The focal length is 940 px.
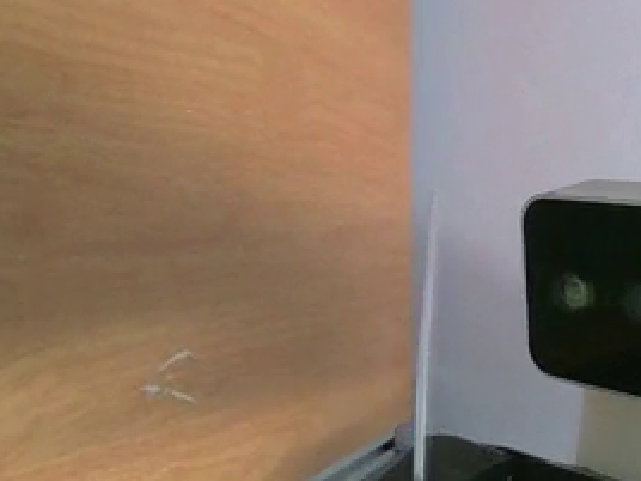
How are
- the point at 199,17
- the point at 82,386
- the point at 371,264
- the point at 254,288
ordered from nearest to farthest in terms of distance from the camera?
the point at 82,386 < the point at 199,17 < the point at 254,288 < the point at 371,264

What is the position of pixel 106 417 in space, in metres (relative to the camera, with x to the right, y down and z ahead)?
(-0.080, 0.067, 0.366)

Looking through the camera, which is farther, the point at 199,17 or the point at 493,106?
the point at 493,106

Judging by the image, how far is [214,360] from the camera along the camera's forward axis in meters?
0.445

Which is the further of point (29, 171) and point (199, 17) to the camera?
point (199, 17)

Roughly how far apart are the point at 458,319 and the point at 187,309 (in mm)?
399

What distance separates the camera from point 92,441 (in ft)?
1.168

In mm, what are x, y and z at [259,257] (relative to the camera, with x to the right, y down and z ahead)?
(-30, 8, 490)

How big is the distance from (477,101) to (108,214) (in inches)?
18.46

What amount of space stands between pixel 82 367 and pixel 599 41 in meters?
0.538

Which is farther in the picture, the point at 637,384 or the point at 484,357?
the point at 484,357

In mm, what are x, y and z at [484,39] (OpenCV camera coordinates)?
(138, -168, 771)

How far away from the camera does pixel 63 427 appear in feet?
1.119

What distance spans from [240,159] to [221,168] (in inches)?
0.84

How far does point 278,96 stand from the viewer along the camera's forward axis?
0.513 meters

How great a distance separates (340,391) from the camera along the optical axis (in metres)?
0.599

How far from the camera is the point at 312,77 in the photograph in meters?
0.558

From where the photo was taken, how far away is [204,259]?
1.428 ft

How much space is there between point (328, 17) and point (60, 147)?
284 millimetres

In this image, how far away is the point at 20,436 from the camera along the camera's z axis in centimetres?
32.0

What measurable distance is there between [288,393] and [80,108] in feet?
0.749

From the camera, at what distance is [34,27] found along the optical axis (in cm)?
32.7

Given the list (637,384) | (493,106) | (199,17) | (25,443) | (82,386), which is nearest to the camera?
(637,384)
